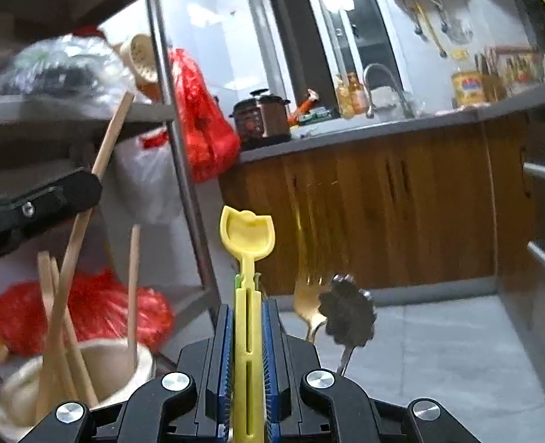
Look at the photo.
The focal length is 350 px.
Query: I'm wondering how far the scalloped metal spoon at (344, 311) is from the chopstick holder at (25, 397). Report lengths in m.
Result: The distance is about 0.151 m.
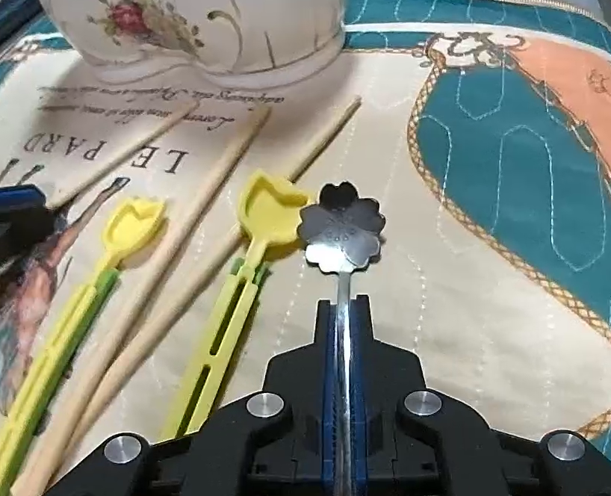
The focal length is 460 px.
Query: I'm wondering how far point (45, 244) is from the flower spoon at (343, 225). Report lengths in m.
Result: The distance is about 0.124 m.
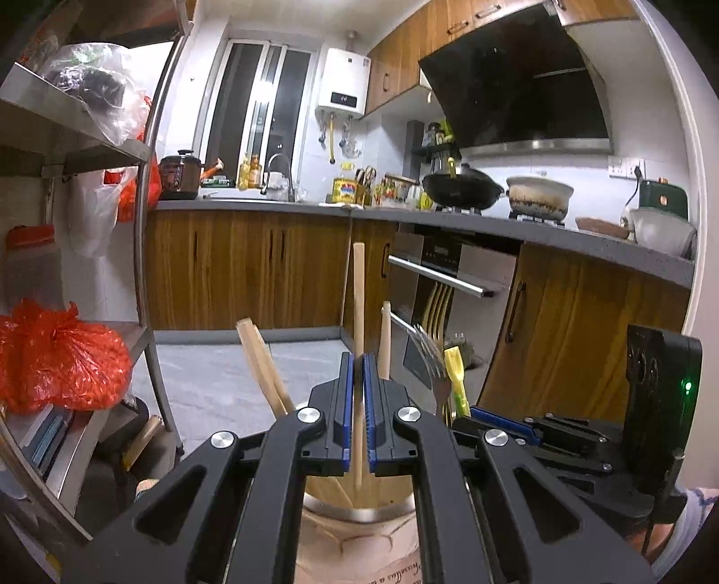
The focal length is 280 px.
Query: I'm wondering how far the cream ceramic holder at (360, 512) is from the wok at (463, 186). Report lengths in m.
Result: The distance is about 1.120 m.
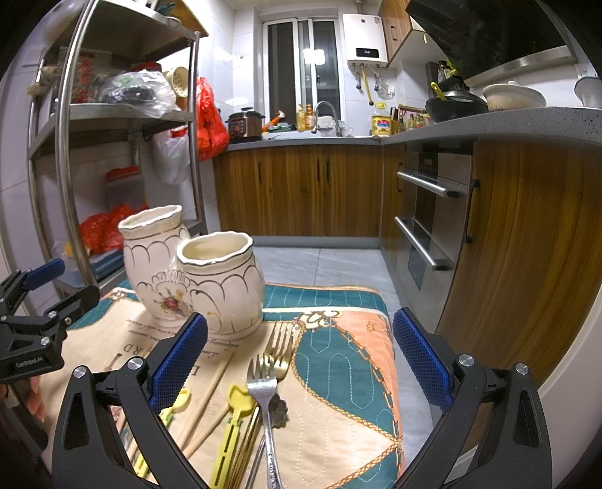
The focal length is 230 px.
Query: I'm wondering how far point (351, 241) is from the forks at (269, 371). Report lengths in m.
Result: The distance is about 1.524 m.
